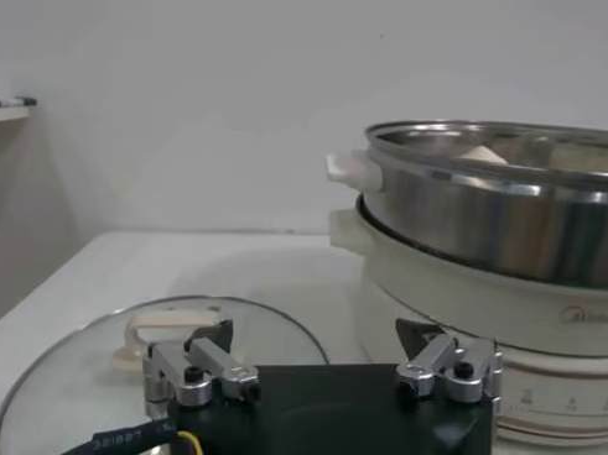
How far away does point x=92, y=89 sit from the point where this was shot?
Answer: Point x=92, y=89 sits about 63.5 cm away.
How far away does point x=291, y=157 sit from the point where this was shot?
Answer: Point x=291, y=157 sits about 68.0 cm away.
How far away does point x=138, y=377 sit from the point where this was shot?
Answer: Point x=138, y=377 sits about 37.4 cm away.
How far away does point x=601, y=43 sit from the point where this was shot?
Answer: Point x=601, y=43 sits about 62.6 cm away.
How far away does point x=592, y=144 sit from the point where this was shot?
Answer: Point x=592, y=144 sits about 44.1 cm away.
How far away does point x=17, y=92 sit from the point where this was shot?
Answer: Point x=17, y=92 sits about 63.4 cm away.
